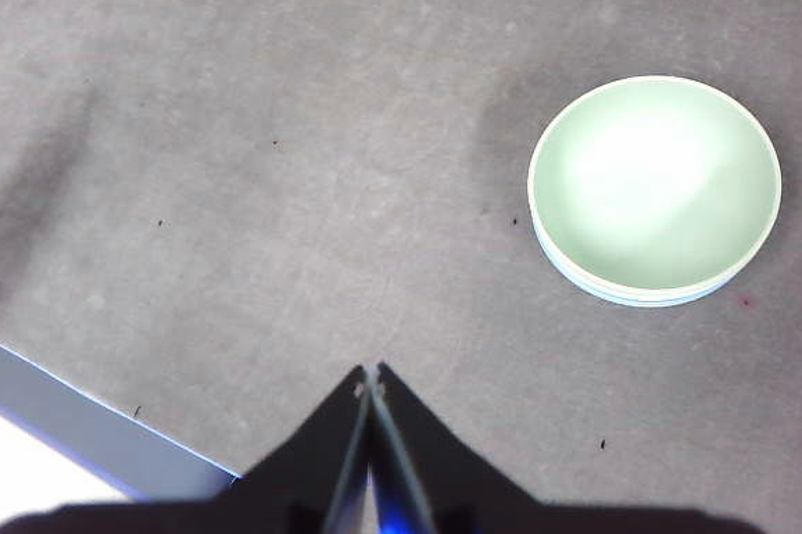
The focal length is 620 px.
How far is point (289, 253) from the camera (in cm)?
50.3
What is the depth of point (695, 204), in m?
0.411
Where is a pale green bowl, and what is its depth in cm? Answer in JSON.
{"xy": [655, 172], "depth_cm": 43.0}
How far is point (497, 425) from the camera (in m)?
0.429
